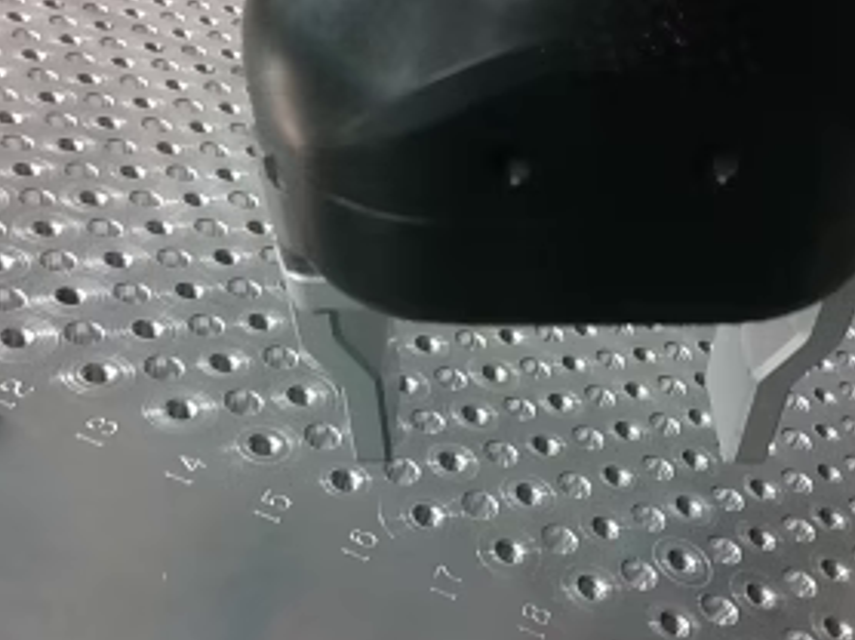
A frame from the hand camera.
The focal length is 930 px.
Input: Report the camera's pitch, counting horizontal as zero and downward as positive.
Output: 34°.
